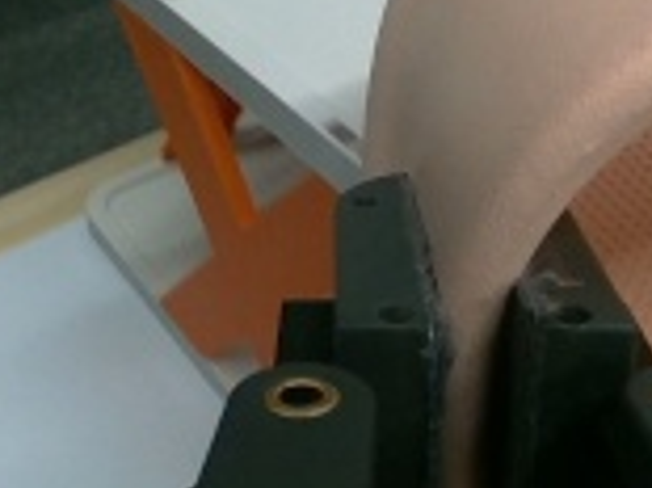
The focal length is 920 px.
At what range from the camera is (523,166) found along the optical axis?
0.077 metres

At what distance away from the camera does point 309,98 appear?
0.731 ft

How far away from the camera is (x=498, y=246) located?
7.9cm

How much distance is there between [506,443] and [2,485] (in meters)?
0.302

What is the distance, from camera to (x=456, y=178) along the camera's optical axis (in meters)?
0.086

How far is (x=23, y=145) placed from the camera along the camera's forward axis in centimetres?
153.7

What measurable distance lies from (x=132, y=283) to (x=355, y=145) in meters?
0.224

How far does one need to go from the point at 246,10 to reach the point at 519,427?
0.195 meters

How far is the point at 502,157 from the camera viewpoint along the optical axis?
7.9 centimetres

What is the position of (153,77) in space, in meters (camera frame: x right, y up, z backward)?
(-0.053, 0.052, -0.284)

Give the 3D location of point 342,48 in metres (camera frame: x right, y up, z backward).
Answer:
(0.005, 0.052, -0.240)

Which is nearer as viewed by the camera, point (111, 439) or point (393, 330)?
point (393, 330)

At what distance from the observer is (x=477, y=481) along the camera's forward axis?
0.275ft

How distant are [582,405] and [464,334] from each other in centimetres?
1.2

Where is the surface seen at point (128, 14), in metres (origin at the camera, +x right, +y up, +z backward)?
(-0.060, 0.071, -0.279)

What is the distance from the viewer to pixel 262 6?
254 millimetres

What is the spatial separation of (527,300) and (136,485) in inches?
11.48

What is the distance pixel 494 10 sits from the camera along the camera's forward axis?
0.090 metres
